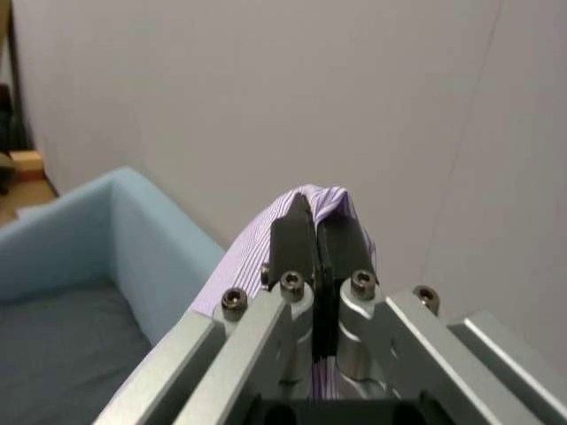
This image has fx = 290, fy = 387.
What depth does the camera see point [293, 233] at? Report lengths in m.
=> It's roughly 0.119 meters from the lens.
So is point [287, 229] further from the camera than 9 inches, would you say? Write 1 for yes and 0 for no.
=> 0
